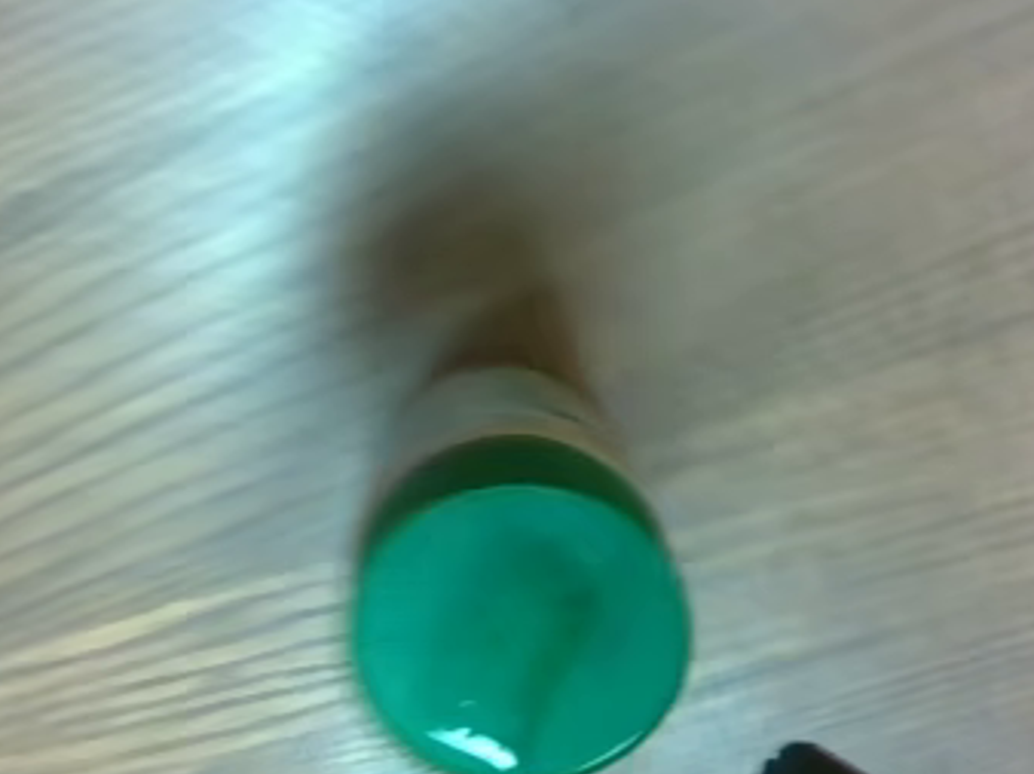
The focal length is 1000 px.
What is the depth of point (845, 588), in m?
0.270
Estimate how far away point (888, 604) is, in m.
0.271
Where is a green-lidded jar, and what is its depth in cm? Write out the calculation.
Pixel: (521, 601)
Endpoints: (359, 576), (677, 576)
Apparent span = 677 - 359 = 318 px
Actual span: about 5.8 cm
Depth = focal length * actual span / apparent span = 1000 * 5.8 / 318 = 18.2 cm
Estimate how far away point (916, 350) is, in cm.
24.9
